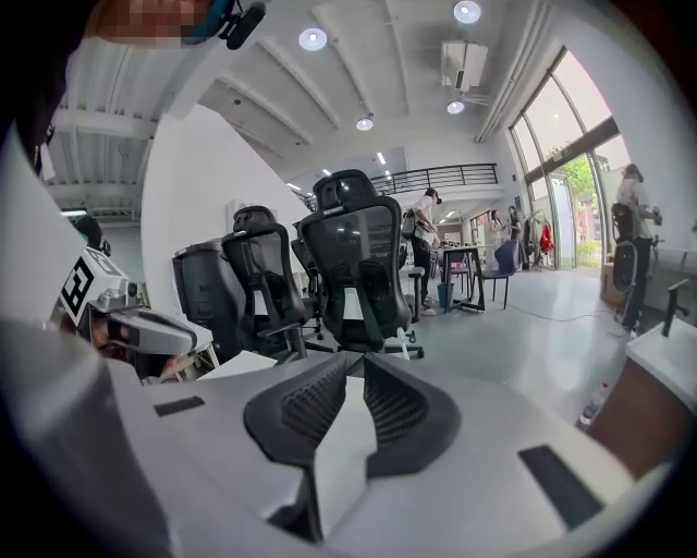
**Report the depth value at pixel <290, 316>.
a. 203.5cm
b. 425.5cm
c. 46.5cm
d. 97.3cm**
d

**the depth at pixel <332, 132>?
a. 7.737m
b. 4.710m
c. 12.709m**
b

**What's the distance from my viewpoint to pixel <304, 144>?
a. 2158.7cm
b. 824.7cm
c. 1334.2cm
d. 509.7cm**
d

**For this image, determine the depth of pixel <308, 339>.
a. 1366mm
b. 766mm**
a

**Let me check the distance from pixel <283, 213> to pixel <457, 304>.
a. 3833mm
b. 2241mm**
a

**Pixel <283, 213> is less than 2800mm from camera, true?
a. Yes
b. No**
b

